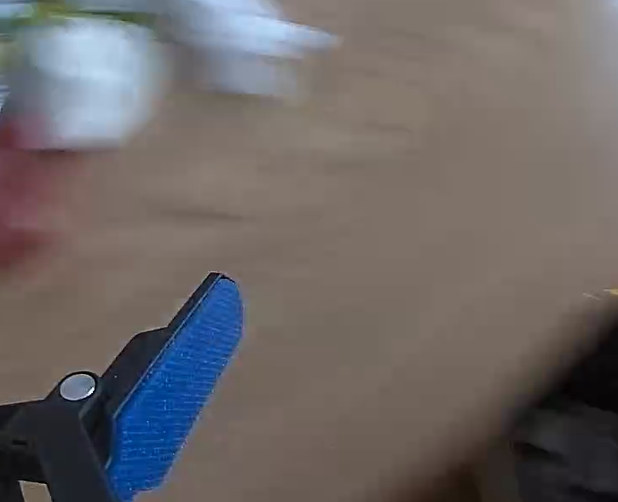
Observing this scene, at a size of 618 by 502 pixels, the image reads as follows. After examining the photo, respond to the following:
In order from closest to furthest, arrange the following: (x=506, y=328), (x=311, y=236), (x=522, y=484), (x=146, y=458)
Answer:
(x=146, y=458) → (x=522, y=484) → (x=506, y=328) → (x=311, y=236)

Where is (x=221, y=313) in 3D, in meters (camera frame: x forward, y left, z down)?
(0.109, 0.019, 0.013)

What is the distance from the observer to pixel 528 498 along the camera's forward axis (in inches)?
6.65

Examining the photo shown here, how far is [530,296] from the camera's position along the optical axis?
0.207 metres

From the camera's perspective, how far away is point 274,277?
0.749ft

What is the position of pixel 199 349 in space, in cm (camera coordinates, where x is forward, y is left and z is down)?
(10.0, 2.2, 2.0)

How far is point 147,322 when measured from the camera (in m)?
0.225

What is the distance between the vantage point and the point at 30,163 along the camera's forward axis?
0.279 metres

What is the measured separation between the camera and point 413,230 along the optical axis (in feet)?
0.753

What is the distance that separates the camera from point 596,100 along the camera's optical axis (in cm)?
25.1

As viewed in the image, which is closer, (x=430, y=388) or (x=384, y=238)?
(x=430, y=388)

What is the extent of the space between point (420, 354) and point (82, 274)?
0.160 metres

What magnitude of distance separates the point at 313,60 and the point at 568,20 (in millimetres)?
171

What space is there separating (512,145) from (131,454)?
229 mm

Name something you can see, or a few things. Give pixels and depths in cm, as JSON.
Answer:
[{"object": "tabletop", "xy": [447, 172], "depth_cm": 24.2}]

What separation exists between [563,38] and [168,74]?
9.76 inches

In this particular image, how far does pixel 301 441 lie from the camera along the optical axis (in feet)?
0.634

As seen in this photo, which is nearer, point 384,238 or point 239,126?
point 384,238
